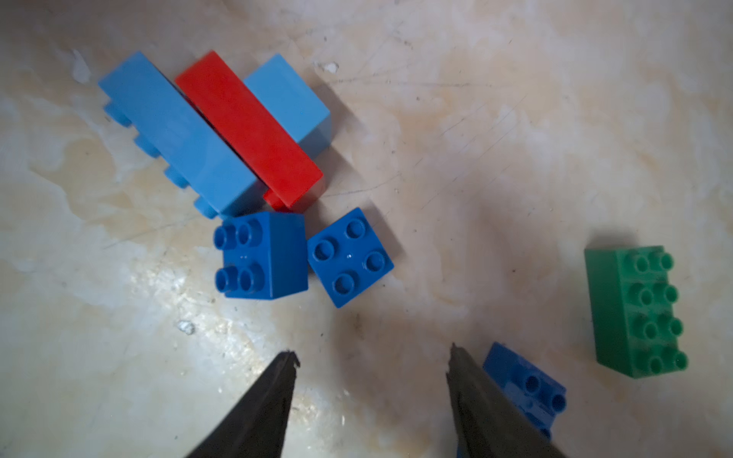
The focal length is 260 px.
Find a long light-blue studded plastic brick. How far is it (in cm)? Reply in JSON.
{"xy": [149, 104], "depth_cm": 9.8}
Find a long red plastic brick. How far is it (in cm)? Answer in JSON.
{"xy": [242, 121], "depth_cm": 10.3}
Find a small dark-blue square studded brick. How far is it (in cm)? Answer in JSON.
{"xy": [349, 261], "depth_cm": 11.6}
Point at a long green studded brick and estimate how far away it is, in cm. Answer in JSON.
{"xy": [637, 329], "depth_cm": 13.4}
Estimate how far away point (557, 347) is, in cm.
15.0
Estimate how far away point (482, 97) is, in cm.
15.7
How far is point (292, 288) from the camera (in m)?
0.107
